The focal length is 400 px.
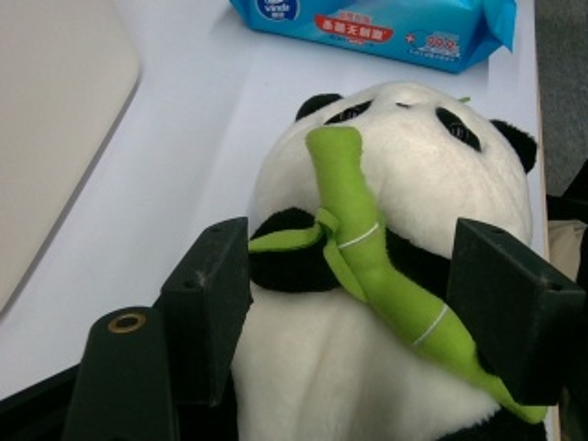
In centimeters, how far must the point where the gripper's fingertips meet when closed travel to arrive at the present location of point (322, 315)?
3.8

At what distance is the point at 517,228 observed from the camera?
16.6 cm

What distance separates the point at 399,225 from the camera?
0.515ft

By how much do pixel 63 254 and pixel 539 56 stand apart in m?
1.352

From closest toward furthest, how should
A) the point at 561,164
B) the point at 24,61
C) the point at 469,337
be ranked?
the point at 469,337 < the point at 24,61 < the point at 561,164

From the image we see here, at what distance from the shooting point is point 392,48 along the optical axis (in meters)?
0.309

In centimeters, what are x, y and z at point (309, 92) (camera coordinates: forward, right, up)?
(31.6, 1.3, 10.1)

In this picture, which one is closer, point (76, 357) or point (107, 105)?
point (76, 357)

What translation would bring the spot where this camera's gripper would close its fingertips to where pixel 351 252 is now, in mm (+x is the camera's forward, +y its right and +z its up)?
(20, 3, -3)

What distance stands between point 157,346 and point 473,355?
105 millimetres

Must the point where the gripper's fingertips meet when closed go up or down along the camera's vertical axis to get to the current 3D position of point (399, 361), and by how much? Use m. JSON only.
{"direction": "down", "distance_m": 0.040}

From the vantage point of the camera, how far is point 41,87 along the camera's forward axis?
23.3cm

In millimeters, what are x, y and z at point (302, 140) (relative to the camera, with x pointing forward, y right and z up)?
(184, 4, 37)

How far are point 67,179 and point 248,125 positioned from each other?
0.129 metres

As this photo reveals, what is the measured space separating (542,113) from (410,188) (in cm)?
115.9

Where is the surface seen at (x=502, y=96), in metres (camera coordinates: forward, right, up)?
(0.304, 0.164, 0.098)

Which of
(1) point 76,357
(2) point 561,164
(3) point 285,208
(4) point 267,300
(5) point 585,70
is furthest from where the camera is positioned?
(5) point 585,70

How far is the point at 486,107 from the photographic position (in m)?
0.301

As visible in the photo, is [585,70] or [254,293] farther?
[585,70]

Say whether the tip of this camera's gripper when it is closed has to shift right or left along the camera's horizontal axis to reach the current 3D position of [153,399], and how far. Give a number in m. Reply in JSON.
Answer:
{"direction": "left", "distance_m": 0.034}

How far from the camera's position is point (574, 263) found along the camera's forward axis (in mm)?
361

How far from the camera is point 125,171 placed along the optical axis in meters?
0.296

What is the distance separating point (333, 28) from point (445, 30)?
8.5 centimetres

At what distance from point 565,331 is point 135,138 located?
0.992 ft

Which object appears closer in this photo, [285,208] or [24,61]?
[285,208]

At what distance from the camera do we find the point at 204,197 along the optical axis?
0.931 feet

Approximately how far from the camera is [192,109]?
31.5cm
